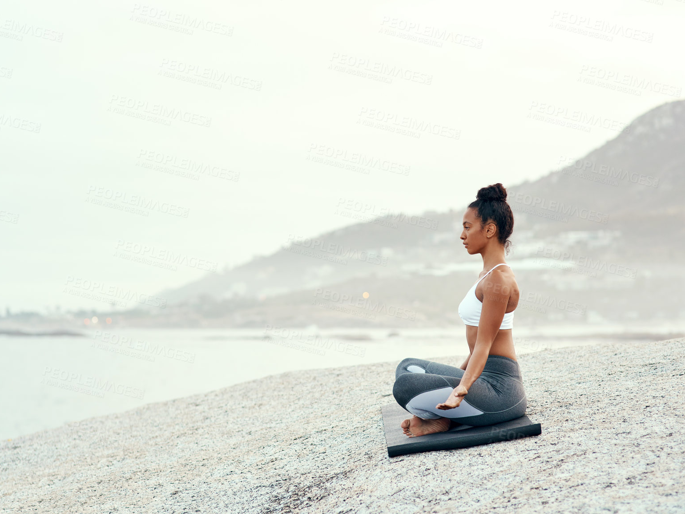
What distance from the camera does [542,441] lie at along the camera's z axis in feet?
13.6

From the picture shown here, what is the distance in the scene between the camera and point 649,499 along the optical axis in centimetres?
296

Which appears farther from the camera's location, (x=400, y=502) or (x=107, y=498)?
(x=107, y=498)

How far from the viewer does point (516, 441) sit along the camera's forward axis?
166 inches

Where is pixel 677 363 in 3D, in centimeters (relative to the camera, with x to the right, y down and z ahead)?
(381, 122, 615)

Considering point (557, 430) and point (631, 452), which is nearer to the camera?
point (631, 452)

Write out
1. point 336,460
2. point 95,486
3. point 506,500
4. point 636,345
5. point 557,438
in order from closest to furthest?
point 506,500
point 557,438
point 336,460
point 95,486
point 636,345

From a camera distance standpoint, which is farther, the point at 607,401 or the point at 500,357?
the point at 607,401

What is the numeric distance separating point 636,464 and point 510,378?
1.01 metres

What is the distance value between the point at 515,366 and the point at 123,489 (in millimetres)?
4421

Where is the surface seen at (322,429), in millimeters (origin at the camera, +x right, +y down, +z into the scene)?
(-238, 2056, 6392)

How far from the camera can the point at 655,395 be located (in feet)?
16.1

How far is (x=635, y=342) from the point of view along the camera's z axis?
332 inches

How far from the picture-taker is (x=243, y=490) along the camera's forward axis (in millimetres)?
4943

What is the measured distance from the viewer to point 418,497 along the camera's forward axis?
3.62 m

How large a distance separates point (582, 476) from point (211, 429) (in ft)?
19.2

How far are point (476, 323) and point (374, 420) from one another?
257cm

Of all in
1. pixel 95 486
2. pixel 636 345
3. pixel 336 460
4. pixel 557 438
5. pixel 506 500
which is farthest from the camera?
pixel 636 345

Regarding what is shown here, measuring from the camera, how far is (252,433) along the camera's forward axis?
7.23 m

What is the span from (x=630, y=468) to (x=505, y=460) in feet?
2.66

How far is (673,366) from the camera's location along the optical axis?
238 inches

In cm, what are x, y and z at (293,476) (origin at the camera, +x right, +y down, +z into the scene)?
(-46, 205, 499)

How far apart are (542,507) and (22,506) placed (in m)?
5.70
